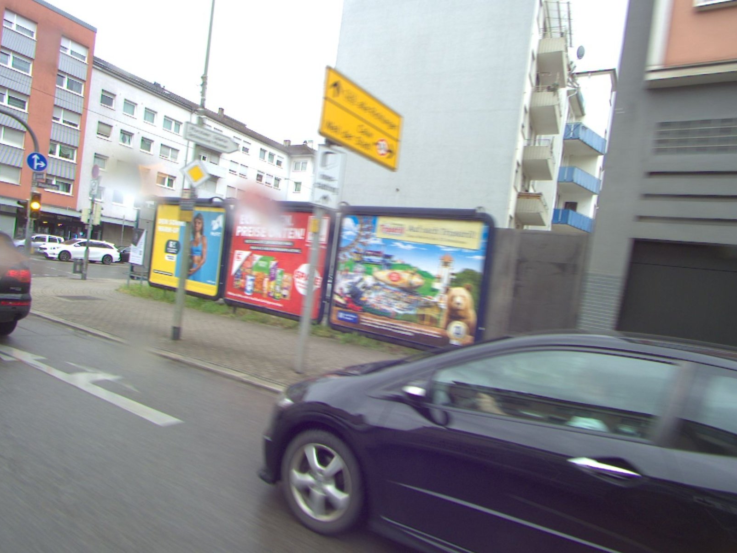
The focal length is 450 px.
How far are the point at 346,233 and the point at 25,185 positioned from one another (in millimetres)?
37668

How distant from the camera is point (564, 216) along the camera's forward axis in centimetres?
3099

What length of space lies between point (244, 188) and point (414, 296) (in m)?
50.7

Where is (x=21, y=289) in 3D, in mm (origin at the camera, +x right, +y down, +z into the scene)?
(-4993, 181, 6459)

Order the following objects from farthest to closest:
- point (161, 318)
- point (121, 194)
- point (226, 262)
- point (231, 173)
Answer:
point (231, 173), point (121, 194), point (226, 262), point (161, 318)

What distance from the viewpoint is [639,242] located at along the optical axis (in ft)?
25.5

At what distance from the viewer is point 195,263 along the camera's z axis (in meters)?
13.9

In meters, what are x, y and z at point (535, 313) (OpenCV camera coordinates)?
(3.08, 0.66, 8.41)

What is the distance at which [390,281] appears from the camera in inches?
395

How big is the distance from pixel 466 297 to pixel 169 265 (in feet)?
33.1

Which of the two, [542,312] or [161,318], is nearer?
[542,312]

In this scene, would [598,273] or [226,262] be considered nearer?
[598,273]

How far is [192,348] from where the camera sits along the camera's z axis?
815 cm

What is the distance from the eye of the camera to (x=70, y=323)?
9257mm

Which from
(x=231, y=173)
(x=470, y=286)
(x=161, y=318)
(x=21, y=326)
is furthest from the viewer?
(x=231, y=173)

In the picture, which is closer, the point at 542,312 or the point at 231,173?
the point at 542,312

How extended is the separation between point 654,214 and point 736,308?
1.82 m

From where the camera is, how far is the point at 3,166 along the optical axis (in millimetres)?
34787

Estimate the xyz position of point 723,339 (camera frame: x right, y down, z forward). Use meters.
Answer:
(5.51, 0.95, 7.12)

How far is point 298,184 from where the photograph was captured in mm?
64706

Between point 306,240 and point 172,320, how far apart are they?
3.79 metres

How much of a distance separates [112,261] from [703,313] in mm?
31761

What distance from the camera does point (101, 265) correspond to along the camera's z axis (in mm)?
28382
